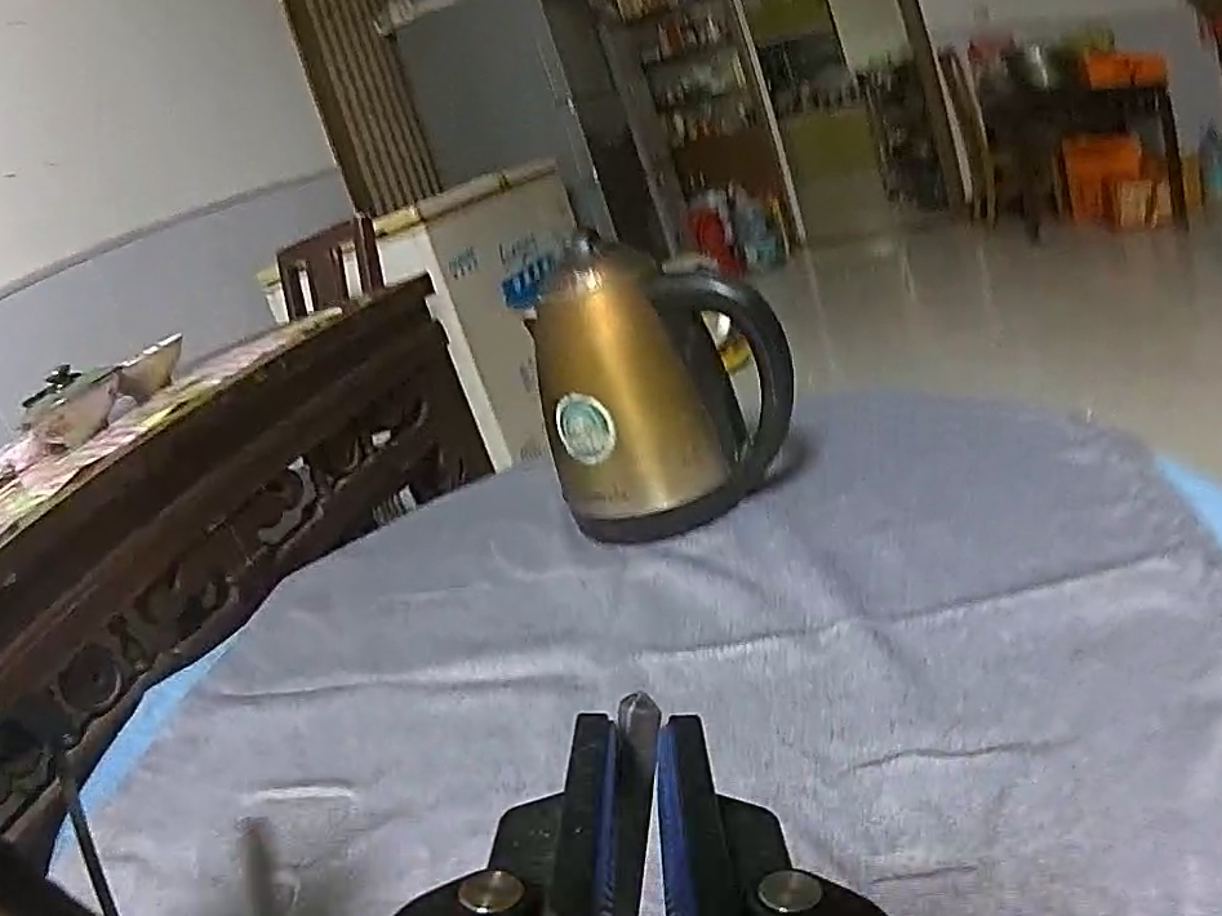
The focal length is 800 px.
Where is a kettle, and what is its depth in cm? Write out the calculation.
Pixel: (653, 449)
Edge pixels: (648, 259), (688, 528)
Span in the image = sqrt((688 - 648)**2 + (528 - 259)**2) = 272 px
True span ~ 20.3 cm
Distance from the camera = focal length * true span / span in the image = 800 * 20.3 / 272 = 59.7 cm
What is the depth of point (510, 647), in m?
0.534
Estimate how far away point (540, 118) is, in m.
2.709
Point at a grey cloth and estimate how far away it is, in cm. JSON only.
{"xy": [1004, 699], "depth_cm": 35.9}
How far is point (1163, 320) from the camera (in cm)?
211.4
